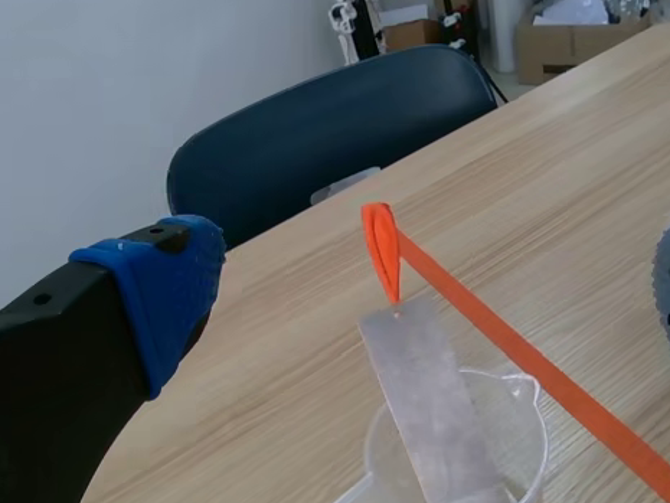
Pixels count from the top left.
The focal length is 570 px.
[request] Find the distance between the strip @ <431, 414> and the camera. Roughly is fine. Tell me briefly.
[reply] Approximately 30 cm.
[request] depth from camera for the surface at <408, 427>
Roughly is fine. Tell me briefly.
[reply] 30 cm, roughly.
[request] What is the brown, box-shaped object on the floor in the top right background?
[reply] A cardboard box
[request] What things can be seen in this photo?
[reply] A wooden table, a dark chair, a flat grey tag with an orange loop, an orange strip, a clear plastic item, cardboard boxes and parts of a black and blue gripper.
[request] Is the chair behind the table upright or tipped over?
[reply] The chair is upright.
